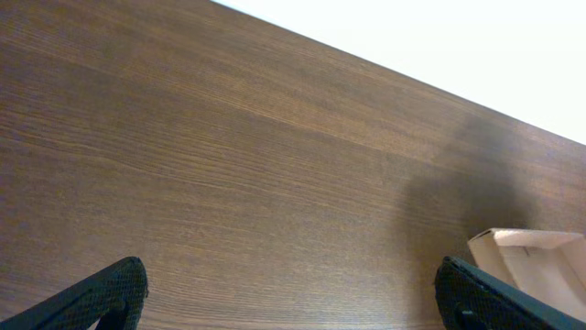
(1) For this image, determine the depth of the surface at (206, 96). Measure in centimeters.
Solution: 37.5 cm.
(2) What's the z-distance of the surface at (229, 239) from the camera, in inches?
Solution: 13.6 in.
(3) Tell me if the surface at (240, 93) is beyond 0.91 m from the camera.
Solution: No.
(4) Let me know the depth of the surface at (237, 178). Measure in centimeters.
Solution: 36.5 cm.
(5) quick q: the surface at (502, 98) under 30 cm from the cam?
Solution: No.
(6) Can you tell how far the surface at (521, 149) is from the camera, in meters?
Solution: 0.581 m.
